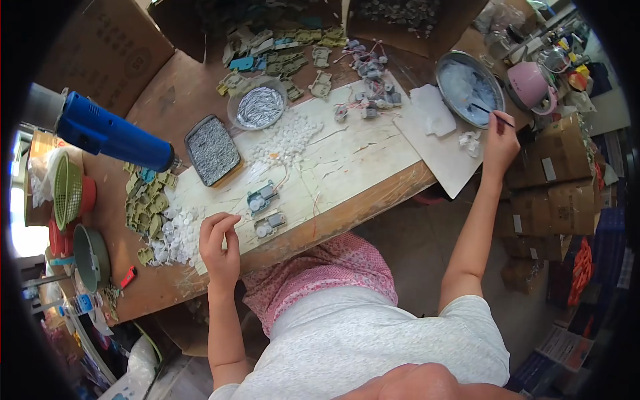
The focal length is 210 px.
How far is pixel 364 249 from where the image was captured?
488 millimetres

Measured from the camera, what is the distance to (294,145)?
360mm

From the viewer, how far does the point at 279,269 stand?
484mm

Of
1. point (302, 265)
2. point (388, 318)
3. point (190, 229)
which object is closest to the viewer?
point (388, 318)

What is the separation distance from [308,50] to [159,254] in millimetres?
559

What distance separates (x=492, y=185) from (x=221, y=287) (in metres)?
0.479

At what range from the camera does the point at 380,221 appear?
1058 mm

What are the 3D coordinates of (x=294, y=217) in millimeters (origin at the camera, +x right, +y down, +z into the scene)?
(-56, 29, 360)

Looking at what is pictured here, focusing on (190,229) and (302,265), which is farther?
(302,265)

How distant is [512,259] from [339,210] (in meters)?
1.639

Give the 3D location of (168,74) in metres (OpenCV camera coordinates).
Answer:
(-0.423, -0.338, 0.346)

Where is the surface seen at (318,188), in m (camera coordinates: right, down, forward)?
(-0.015, -0.023, 0.366)

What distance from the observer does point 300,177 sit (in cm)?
36.4

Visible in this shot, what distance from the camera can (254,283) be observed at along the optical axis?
46.6 centimetres

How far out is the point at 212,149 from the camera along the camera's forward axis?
0.349m

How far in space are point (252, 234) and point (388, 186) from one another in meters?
0.265

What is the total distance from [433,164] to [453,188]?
0.066 metres

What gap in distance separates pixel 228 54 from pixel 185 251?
0.436 meters

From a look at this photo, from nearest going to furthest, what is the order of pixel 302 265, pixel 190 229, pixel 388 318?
pixel 388 318 → pixel 190 229 → pixel 302 265

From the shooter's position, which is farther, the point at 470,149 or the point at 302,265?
the point at 302,265

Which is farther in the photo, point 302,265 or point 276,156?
point 302,265

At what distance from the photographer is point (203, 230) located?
0.266m

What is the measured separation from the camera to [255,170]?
0.359 meters
